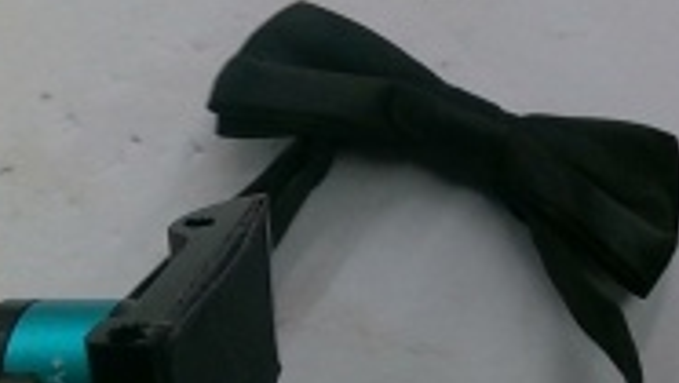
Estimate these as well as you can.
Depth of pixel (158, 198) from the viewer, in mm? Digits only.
171
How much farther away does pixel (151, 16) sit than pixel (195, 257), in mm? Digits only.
111
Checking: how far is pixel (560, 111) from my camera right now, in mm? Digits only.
177
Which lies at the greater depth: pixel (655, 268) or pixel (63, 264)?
pixel (63, 264)
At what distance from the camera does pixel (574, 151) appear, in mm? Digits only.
157
